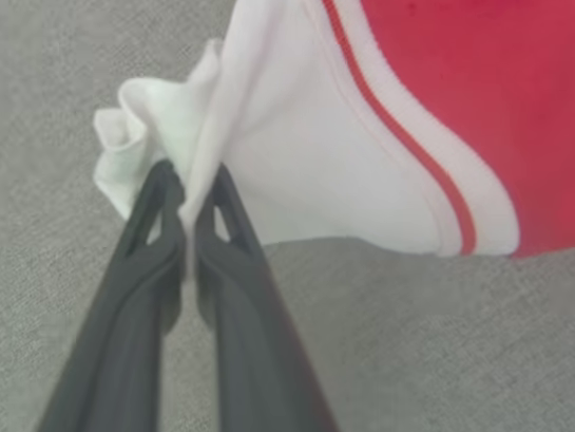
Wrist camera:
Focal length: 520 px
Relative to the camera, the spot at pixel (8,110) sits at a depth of 25 cm.
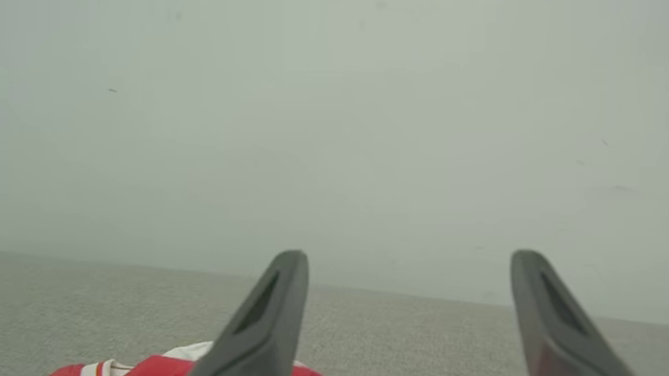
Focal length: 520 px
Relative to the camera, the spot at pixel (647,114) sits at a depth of 53 cm.
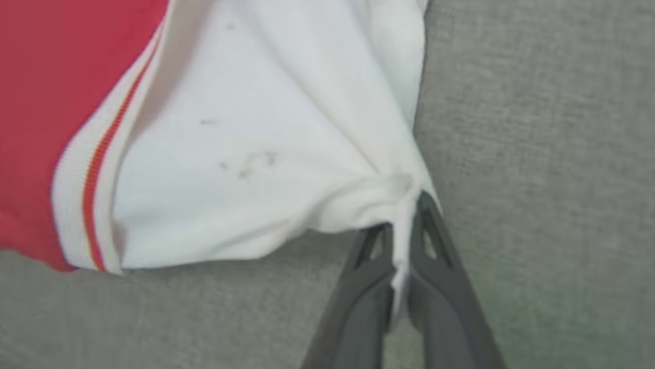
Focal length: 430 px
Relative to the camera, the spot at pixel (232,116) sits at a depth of 14 cm.
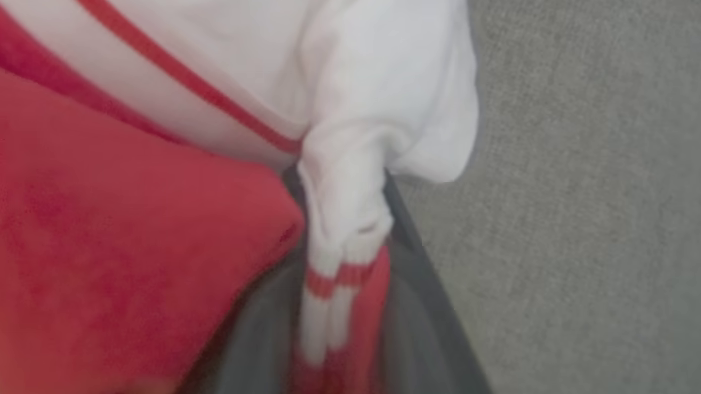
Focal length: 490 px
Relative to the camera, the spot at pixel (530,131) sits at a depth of 12 cm.
